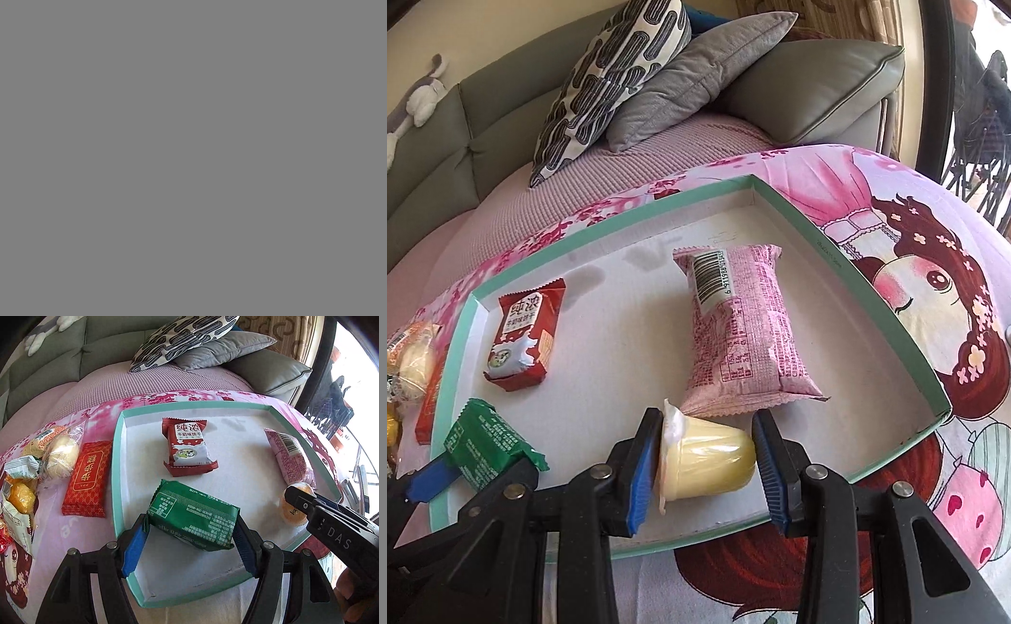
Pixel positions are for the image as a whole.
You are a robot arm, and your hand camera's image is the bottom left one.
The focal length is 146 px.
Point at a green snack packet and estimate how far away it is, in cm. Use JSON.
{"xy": [194, 517], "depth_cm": 10.0}
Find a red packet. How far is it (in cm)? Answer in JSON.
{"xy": [87, 479], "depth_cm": 13.4}
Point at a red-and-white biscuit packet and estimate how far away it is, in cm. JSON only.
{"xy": [187, 446], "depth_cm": 14.9}
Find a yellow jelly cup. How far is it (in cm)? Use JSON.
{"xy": [292, 508], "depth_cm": 12.1}
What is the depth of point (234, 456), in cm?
18.3
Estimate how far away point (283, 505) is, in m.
0.13
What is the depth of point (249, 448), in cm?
19.6
